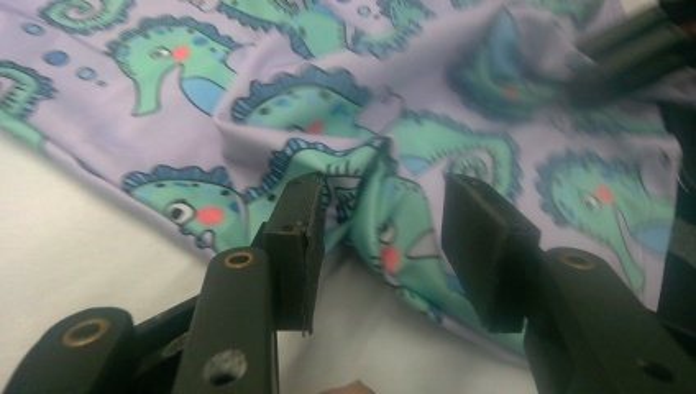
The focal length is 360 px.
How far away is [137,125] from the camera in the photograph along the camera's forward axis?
135 mm

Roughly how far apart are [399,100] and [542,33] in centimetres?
7.3

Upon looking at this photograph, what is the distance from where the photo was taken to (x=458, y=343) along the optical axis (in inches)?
4.40

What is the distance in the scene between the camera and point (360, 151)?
0.341ft

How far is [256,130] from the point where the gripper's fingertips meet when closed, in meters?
0.045

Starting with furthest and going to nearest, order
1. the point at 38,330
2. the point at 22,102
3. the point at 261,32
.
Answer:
1. the point at 261,32
2. the point at 22,102
3. the point at 38,330

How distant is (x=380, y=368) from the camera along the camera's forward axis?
0.349ft

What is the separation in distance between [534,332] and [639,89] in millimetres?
154

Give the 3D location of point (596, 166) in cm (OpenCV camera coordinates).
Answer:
(10.7, -1.3, 15.2)

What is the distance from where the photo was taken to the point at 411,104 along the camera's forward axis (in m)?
0.152

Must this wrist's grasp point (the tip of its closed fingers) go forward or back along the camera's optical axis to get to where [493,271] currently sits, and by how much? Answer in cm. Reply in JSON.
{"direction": "back", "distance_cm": 3.5}

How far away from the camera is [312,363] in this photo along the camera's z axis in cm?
10.5

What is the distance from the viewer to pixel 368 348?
0.357ft

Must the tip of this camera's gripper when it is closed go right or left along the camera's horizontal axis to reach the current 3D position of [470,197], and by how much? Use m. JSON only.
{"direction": "right", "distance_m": 0.020}

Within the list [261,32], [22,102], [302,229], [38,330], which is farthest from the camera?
[261,32]

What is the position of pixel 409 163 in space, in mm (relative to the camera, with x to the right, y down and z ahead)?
(22, -12, 126)

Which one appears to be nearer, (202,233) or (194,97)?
(202,233)

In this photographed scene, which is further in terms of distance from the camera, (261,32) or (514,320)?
(261,32)

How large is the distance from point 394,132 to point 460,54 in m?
0.053

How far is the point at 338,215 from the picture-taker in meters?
0.105

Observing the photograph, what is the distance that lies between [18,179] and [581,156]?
21.8 centimetres

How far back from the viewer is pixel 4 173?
0.121 meters

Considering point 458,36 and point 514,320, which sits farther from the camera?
point 458,36

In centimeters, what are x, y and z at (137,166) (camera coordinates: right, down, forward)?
(-7.4, -1.1, 12.4)

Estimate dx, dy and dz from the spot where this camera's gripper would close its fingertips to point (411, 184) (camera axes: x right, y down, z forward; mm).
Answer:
(10, -6, 3)

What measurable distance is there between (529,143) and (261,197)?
4.50 inches

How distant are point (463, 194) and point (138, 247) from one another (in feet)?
0.333
